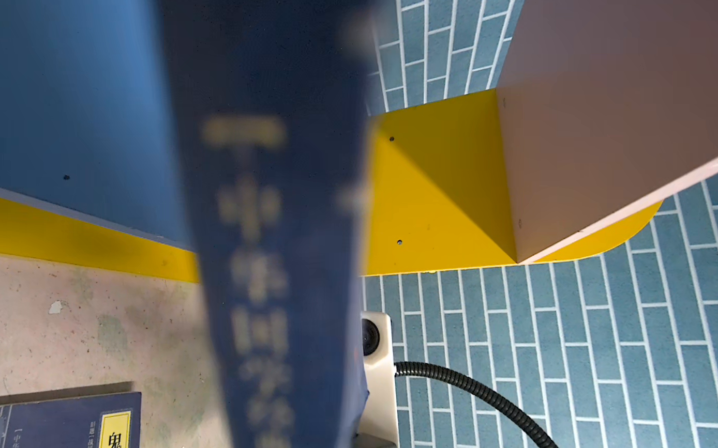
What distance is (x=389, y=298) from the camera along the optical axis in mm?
789

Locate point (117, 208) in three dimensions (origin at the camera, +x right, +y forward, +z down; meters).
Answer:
(-0.127, 0.164, -0.008)

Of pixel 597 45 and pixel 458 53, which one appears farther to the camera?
pixel 458 53

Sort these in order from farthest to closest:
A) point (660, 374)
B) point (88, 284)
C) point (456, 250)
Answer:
point (660, 374) → point (456, 250) → point (88, 284)

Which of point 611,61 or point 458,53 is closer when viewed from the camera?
point 611,61

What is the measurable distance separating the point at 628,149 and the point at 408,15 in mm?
476

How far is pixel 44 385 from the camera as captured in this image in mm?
226

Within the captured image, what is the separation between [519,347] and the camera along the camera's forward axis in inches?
28.80

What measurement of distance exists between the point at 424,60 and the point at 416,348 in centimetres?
53.2

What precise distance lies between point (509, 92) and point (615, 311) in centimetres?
52.0

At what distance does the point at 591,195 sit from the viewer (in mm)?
253

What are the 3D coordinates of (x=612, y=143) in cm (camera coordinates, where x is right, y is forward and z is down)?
(13.6, 22.8, -3.9)

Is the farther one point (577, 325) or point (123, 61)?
point (577, 325)

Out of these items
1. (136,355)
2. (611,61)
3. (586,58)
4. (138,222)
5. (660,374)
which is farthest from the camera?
(660,374)

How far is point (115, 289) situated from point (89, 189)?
0.210 meters

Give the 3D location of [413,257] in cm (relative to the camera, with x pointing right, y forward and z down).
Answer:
(6.0, 44.0, 4.2)

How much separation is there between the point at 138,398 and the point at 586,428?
2.484 ft

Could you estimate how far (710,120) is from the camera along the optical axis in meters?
0.162

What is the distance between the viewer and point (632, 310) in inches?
28.37

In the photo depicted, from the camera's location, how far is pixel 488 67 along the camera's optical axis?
75.0 centimetres

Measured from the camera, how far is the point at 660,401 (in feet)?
2.237

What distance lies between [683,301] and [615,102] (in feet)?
2.214

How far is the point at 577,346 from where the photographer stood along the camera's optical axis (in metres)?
0.719
